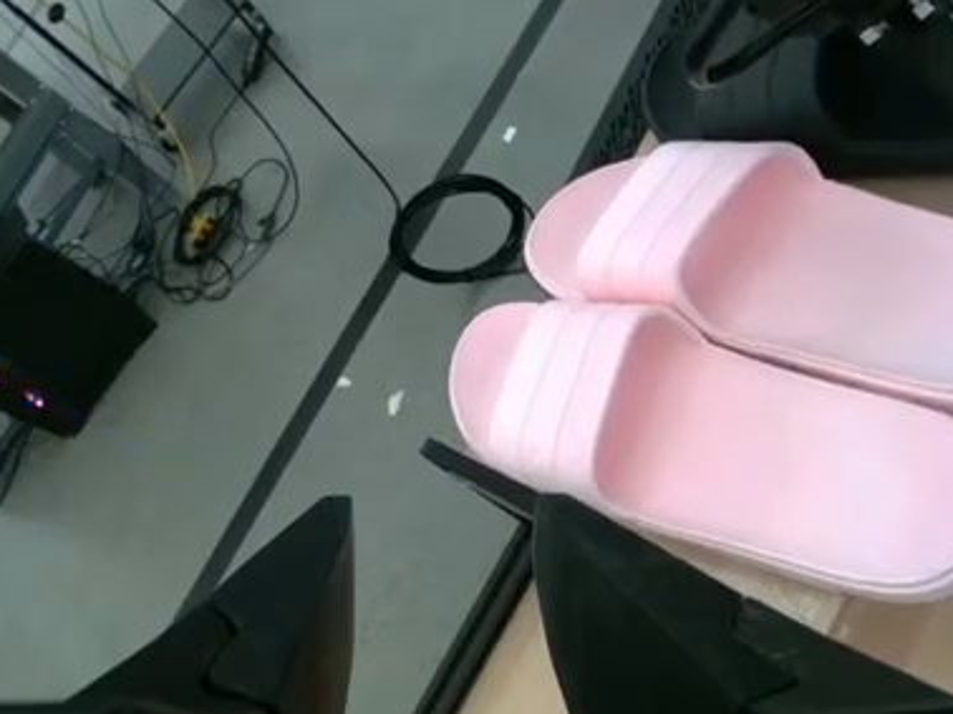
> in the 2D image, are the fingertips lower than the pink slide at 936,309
yes
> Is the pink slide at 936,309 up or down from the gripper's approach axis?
down
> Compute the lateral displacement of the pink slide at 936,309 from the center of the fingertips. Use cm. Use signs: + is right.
+21.6
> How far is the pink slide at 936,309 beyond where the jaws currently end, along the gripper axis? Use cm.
21.4
